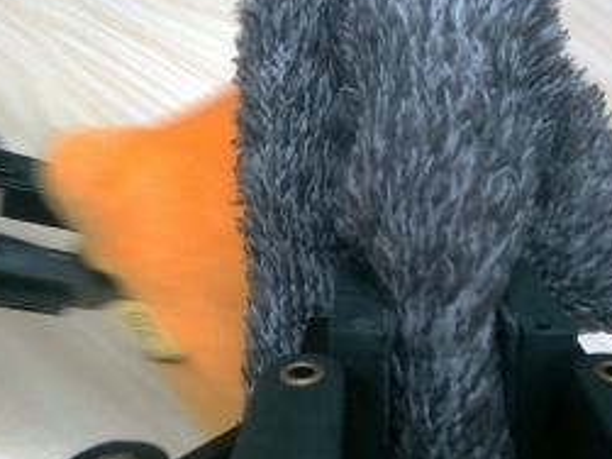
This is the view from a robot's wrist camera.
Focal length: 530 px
> Which of these two is further from the camera: the surface at (67, 133), the surface at (393, 448)?
A. the surface at (67, 133) B. the surface at (393, 448)
A. the surface at (67, 133)
> Q: distance between the surface at (452, 396) and the surface at (376, 203)?
A. 7 cm B. 1 cm C. 3 cm
C. 3 cm
> How far is the surface at (386, 86) from where the picture was taken?
A. 8 cm B. 16 cm C. 4 cm
A. 8 cm
> how far apart the surface at (364, 448) and the surface at (67, 133)
A. 44 cm B. 25 cm
B. 25 cm
> Let me know the depth of the surface at (376, 203).
A. 63 cm B. 16 cm C. 32 cm D. 8 cm
D. 8 cm
> Is the surface at (452, 396) less than 4.3 cm from the camera?
A. Yes B. No
B. No
